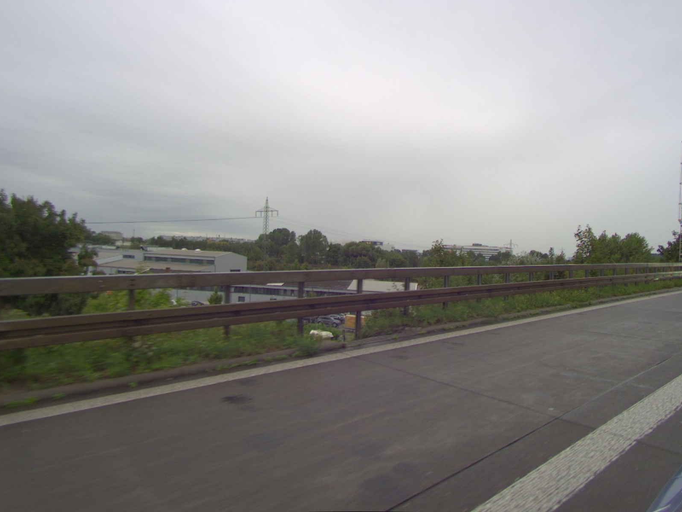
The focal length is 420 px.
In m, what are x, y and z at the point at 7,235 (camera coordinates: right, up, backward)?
(-24.46, 1.48, -32.31)

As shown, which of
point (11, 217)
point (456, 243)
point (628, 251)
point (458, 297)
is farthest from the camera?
point (628, 251)

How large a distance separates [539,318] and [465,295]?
5.70 feet

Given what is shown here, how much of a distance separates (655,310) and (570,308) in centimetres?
209

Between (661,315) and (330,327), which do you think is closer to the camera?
(661,315)

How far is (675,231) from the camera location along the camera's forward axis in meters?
40.2

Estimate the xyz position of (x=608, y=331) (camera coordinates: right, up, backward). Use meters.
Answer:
(5.14, -1.39, -7.90)

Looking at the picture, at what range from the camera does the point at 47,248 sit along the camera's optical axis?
3560 cm

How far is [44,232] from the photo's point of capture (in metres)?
34.1

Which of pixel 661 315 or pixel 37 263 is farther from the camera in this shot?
pixel 37 263

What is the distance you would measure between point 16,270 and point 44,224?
14.7ft

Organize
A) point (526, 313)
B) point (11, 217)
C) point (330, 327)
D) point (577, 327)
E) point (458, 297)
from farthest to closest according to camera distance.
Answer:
point (330, 327) → point (11, 217) → point (526, 313) → point (458, 297) → point (577, 327)

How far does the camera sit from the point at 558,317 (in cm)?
975

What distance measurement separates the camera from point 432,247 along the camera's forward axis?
2472cm

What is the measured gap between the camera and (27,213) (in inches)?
1353

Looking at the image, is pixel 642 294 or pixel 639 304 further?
pixel 642 294

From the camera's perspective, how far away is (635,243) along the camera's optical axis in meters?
68.9

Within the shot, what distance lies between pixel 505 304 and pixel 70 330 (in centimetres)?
893

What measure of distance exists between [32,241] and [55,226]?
2.38 metres

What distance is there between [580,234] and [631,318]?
744 inches

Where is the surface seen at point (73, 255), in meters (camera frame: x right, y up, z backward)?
(-23.22, 0.08, -38.09)

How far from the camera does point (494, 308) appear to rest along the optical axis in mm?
9615

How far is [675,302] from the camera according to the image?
1261cm
